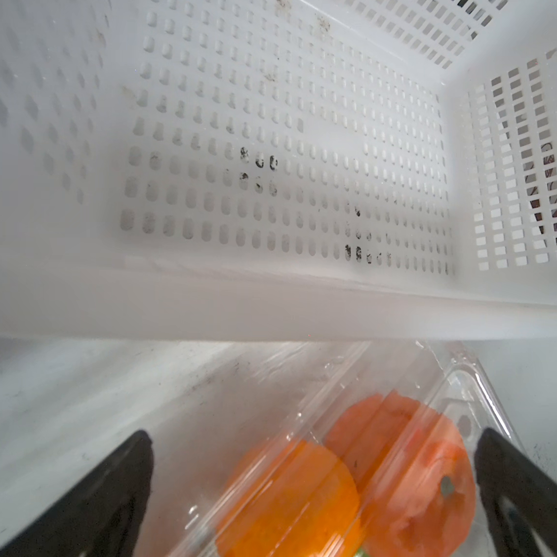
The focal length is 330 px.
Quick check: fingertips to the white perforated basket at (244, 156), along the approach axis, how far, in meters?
0.150 meters

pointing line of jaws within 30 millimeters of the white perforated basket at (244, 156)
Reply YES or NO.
NO

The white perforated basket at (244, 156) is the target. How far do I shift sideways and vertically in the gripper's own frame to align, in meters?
left 0.043 meters, up 0.048 meters

